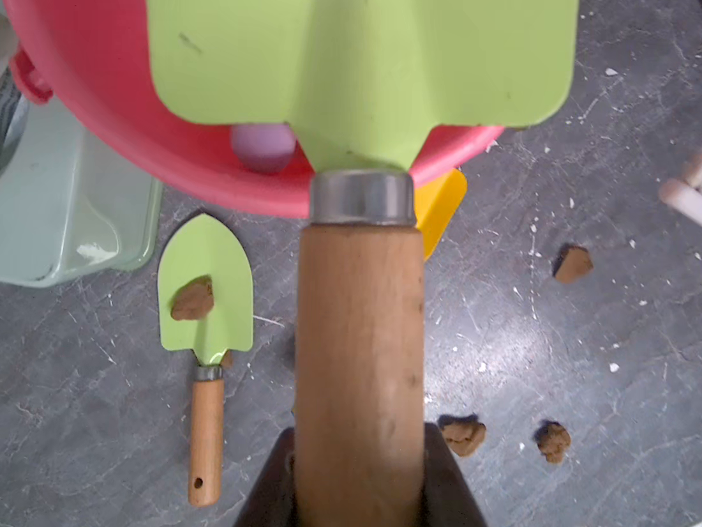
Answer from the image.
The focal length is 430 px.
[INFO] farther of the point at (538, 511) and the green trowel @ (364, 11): point at (538, 511)
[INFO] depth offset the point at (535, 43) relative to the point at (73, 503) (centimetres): -29.3
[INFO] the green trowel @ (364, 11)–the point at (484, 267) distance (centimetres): 30.0
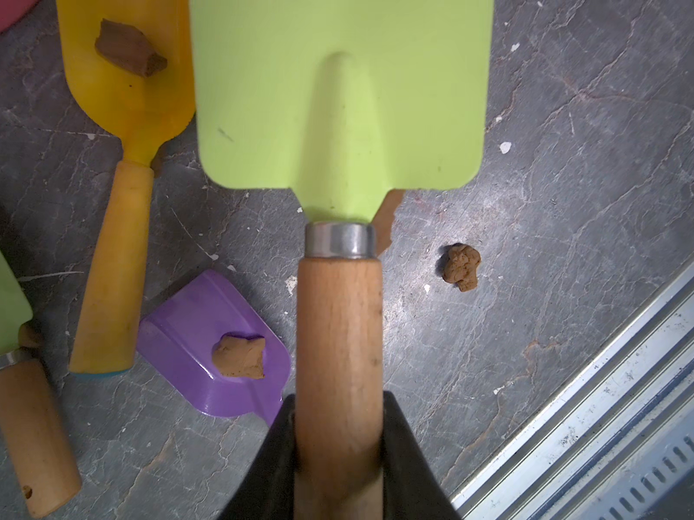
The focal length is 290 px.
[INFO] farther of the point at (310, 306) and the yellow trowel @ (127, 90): yellow trowel @ (127, 90)
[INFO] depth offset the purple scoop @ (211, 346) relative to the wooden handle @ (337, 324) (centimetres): 11.9
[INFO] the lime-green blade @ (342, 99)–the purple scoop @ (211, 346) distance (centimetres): 16.7
